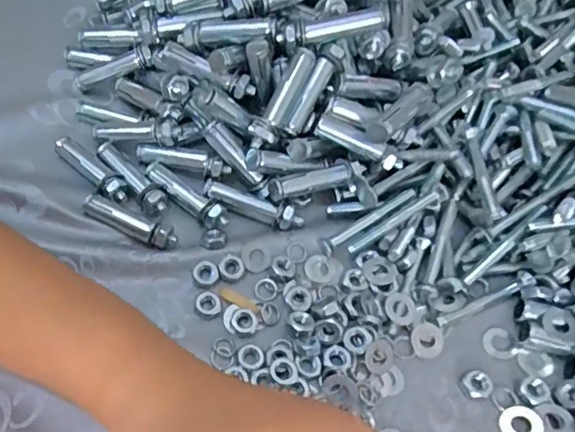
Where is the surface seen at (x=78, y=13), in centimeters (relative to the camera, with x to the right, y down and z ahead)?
(-14.5, -13.9, 36.8)

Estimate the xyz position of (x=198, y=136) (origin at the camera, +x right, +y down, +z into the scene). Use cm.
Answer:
(-5.5, -4.6, 32.7)

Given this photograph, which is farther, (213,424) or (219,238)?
(219,238)

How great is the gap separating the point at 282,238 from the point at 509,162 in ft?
0.410

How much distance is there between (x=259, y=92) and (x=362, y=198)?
0.267ft

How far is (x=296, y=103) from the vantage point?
30.8 cm

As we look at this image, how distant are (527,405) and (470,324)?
0.044 metres

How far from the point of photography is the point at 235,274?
0.285 m

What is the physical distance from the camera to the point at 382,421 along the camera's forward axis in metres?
0.263

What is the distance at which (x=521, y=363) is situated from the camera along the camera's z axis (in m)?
0.298

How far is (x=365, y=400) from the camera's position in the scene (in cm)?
26.4

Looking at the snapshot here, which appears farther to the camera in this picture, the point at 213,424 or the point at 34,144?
the point at 34,144

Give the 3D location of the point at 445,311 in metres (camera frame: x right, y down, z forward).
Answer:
(0.075, 0.050, 0.297)

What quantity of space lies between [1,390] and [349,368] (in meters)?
0.167

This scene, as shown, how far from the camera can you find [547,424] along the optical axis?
27.8 cm

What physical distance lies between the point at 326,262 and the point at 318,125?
0.239ft

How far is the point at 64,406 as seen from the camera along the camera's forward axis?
234 mm

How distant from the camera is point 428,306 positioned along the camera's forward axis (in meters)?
0.300

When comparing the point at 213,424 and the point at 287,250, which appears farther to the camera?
the point at 287,250

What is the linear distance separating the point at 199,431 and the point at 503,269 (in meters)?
0.208

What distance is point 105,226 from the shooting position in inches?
11.10
